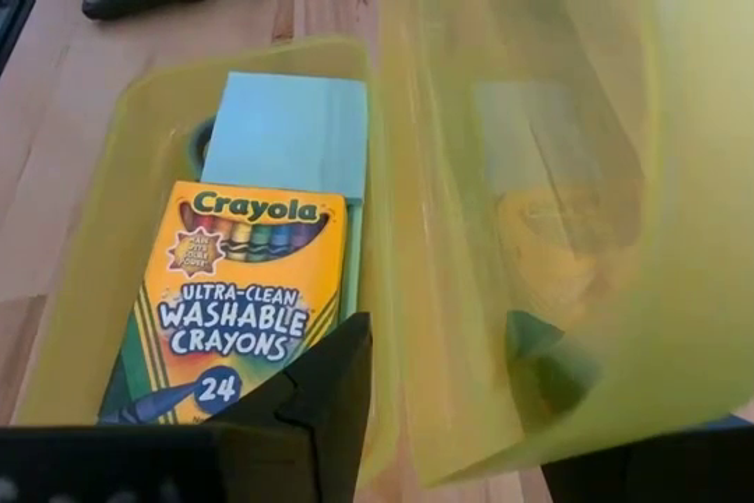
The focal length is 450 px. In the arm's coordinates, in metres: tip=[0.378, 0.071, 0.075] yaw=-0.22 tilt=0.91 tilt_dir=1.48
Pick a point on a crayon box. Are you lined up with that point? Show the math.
Crayon box: pixel (235, 299)
Where the gripper would land if it went straight down: (464, 399)
Gap right in the image ~ -0.076 m
Gap up in the image ~ 0.027 m
Image right, in the arm's axes = (cos(yaw), sin(yaw)) = (cos(-0.22), sin(-0.22)) = (0.976, -0.218)
Image up, in the arm's axes = (-sin(yaw), cos(yaw)) = (0.218, 0.976)
Move = gap right * image right + gap up * image up = -0.076 * (0.976, -0.218) + 0.027 * (0.218, 0.976) = (-0.068, 0.043) m
Goal = tip + move = (0.378, 0.071) + (-0.068, 0.043) = (0.310, 0.114) m
Length of the move = sqrt((-0.068)**2 + 0.043**2) = 0.080 m
Lined up (within 0.02 m)? 0.080 >= 0.02, so no
